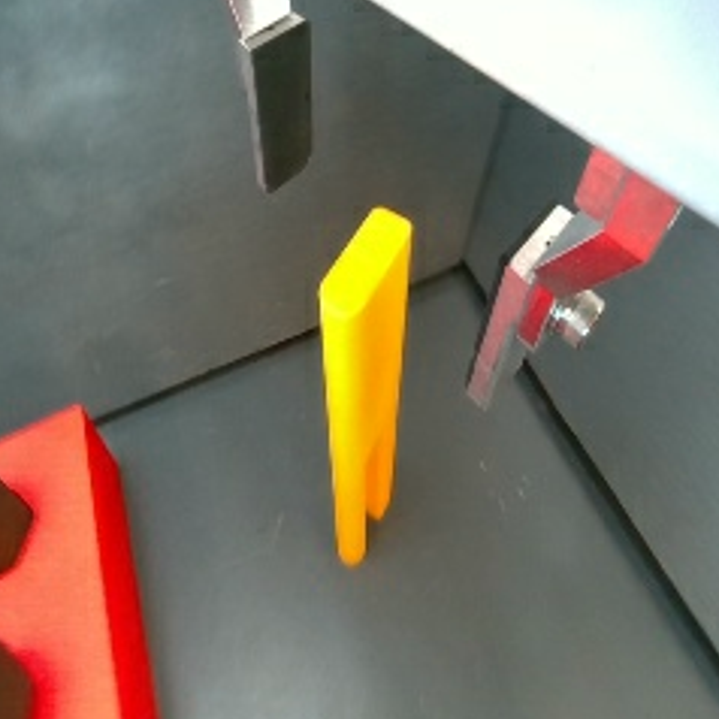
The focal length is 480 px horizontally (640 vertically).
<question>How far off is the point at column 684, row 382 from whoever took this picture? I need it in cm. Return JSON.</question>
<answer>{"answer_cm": 25}</answer>
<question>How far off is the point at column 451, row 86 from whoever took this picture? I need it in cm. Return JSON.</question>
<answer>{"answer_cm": 33}</answer>
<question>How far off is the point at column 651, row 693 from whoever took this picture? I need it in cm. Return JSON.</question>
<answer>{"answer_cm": 23}</answer>
